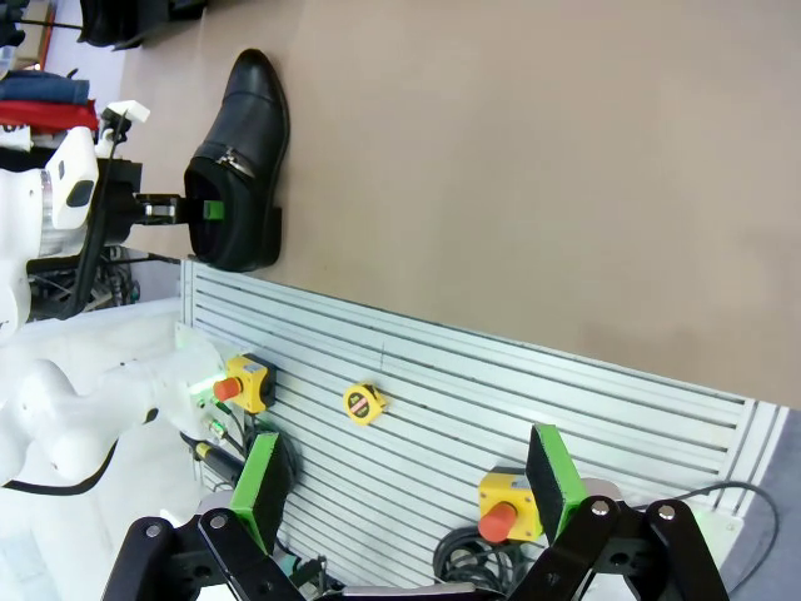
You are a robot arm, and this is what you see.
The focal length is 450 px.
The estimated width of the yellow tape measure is 5.8 cm.
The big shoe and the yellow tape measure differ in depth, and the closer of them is the big shoe.
